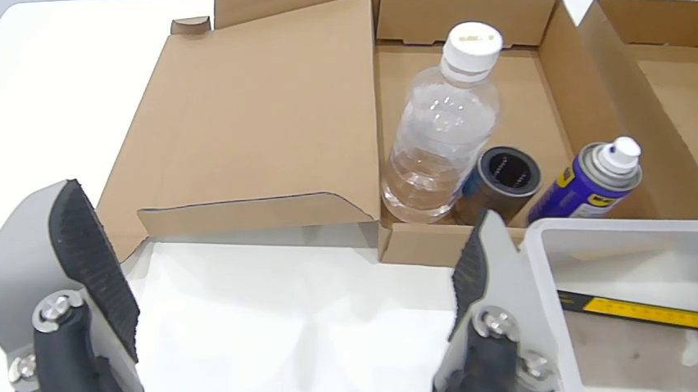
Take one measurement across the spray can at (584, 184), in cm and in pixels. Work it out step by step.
Physical span ~ 4.3 cm
Endpoints: (567, 167), (610, 210)
Span in pixels = sqrt((610 - 567)**2 + (210 - 167)**2) = 61 px
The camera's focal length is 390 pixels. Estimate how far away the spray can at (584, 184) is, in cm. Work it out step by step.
Distance = focal length * physical span / span in pixels = 390 * 4.3 / 61 = 27.5 cm
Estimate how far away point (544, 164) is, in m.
0.393
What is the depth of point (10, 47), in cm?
53.8
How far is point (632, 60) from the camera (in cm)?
37.7
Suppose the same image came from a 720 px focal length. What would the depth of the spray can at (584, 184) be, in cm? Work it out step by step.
Distance = focal length * physical span / span in pixels = 720 * 4.3 / 61 = 50.8 cm
